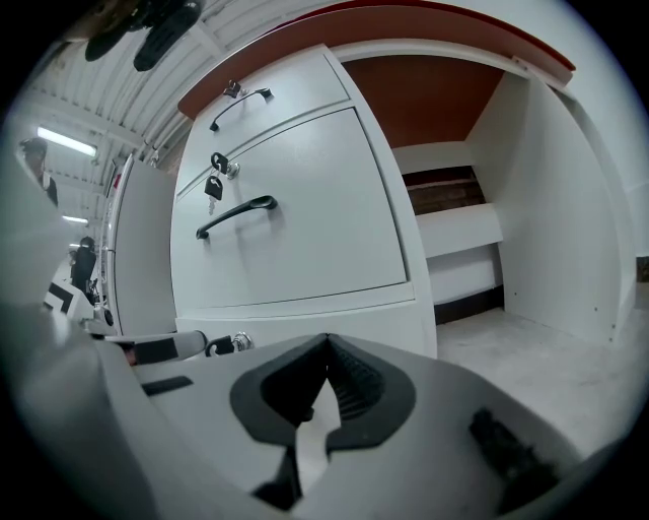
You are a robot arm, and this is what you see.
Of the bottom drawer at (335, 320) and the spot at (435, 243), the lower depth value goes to the bottom drawer at (335, 320).
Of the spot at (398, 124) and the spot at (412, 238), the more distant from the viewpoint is the spot at (398, 124).
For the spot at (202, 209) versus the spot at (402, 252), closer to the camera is the spot at (402, 252).
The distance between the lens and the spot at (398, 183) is 4.1 in.
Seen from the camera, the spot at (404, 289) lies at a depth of 4.0 in.
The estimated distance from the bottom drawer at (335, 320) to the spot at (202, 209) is 8.3 in.
